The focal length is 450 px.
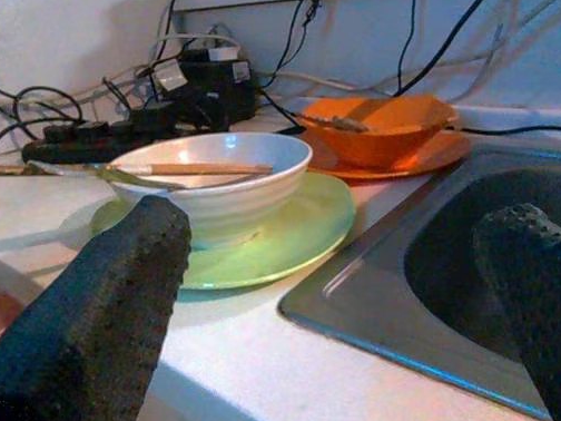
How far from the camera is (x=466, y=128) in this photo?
0.603 meters

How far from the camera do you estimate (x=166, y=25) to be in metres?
0.904

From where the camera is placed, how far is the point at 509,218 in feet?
0.286

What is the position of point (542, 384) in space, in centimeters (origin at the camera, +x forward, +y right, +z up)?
(7.8, 4.7, -3.1)

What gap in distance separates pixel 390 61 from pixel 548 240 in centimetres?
61.4

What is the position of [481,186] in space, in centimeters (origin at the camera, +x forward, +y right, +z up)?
(46.9, 21.7, 2.6)

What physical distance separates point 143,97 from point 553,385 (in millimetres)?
918

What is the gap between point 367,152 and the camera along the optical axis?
1.556 ft

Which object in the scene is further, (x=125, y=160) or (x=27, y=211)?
(x=27, y=211)

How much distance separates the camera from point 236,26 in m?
0.825

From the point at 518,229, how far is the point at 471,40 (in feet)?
1.851

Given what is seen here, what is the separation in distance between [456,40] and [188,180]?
0.418 m

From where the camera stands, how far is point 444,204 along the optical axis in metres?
0.419

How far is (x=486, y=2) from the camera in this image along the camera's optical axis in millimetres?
524

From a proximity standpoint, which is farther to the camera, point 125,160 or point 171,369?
point 125,160

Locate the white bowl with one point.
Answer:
(219, 179)

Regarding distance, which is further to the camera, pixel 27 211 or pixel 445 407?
pixel 27 211

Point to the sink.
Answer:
(474, 248)

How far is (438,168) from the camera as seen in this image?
19.24 inches
